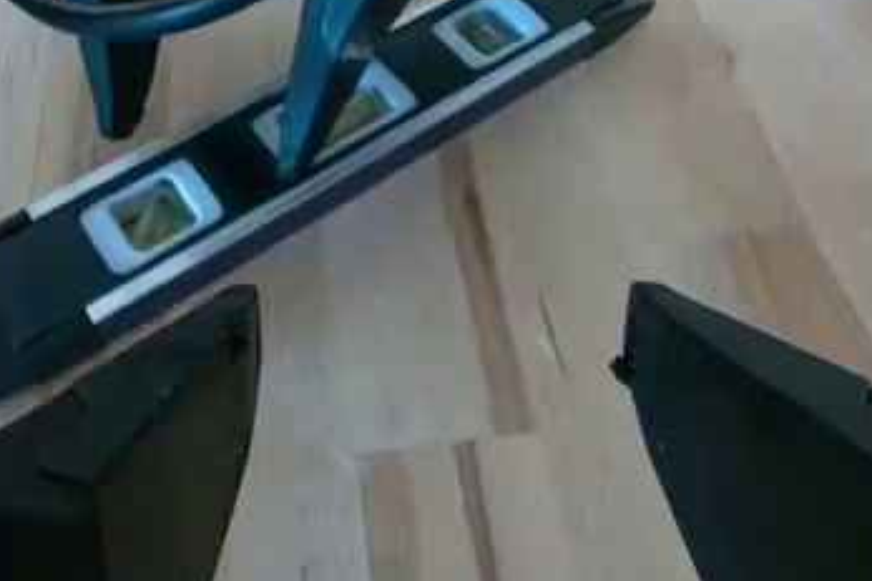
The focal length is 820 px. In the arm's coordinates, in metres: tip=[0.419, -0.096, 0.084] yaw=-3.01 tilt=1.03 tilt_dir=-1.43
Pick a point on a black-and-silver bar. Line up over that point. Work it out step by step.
Black-and-silver bar: pixel (149, 227)
Spot straight below the gripper: (431, 522)
Gap right in the image ≈ -0.071 m
Gap up in the image ≈ 0.069 m
Image right, in the arm's axes = (cos(yaw), sin(yaw)) = (cos(-3.01), sin(-3.01)) = (-0.991, -0.131)
Image up, in the arm's axes = (-sin(yaw), cos(yaw)) = (0.131, -0.991)
Move = gap right × image right + gap up × image up = -0.071 × (-0.991, -0.131) + 0.069 × (0.131, -0.991) = (0.079, -0.059) m
New position = tip + move = (0.419, -0.096) + (0.079, -0.059) = (0.498, -0.155) m
Distance to move = √(0.079² + (-0.059)²) = 0.099 m
Lined up before moving (within 0.02 m)? 0.099 ≥ 0.02, so no
